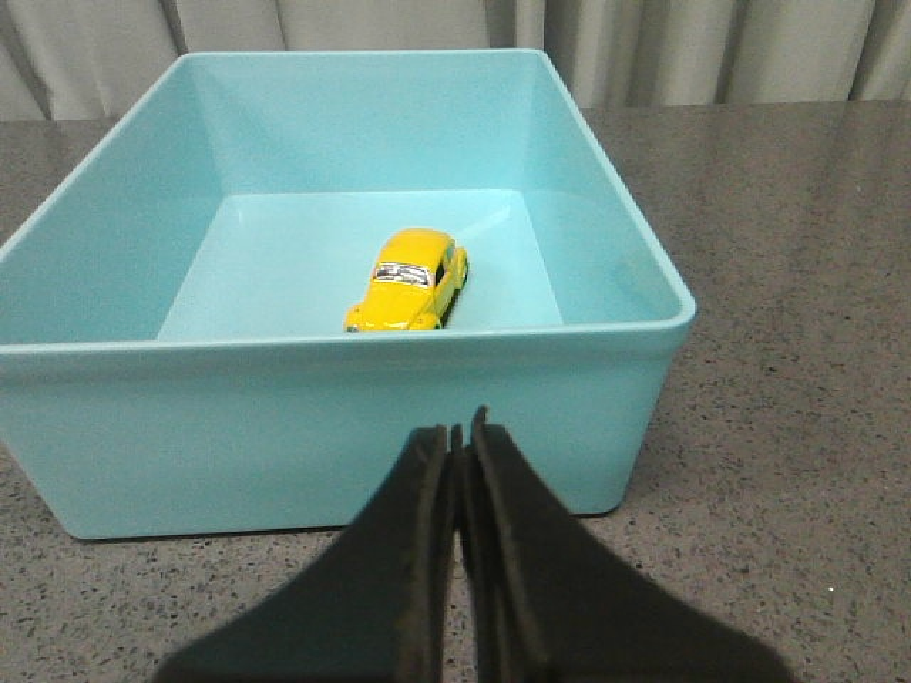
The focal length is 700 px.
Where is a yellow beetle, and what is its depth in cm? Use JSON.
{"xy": [419, 276], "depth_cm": 35.7}
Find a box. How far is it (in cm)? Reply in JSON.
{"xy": [188, 390], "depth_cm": 21.8}
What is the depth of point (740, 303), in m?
0.40
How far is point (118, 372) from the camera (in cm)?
21.1
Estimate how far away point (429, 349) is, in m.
0.21
